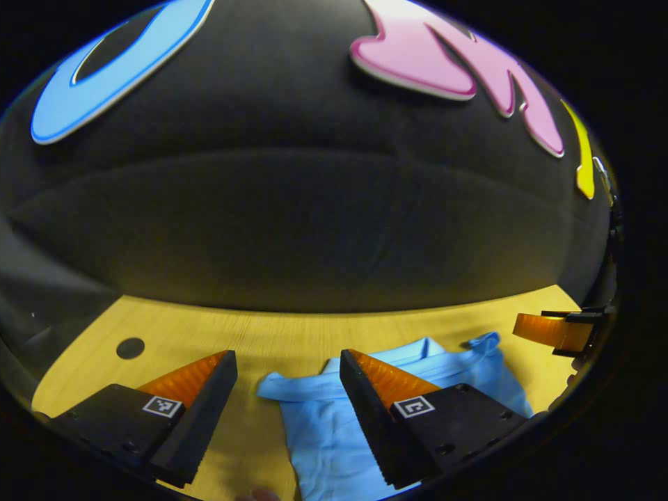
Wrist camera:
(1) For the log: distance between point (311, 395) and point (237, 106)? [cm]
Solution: A string stretched from point (311, 395) to point (237, 106) would measure 31.5 centimetres.
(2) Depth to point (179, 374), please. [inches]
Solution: Point (179, 374) lies at roughly 3.0 inches from the camera.
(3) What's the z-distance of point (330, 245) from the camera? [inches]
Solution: Point (330, 245) sits 8.7 inches from the camera.
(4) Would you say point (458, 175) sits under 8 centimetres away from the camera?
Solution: Nope.
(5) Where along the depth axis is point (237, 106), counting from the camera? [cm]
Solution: Seen from the camera, point (237, 106) lies at a depth of 11.5 centimetres.
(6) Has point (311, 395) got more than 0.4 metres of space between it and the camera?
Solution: Nope.
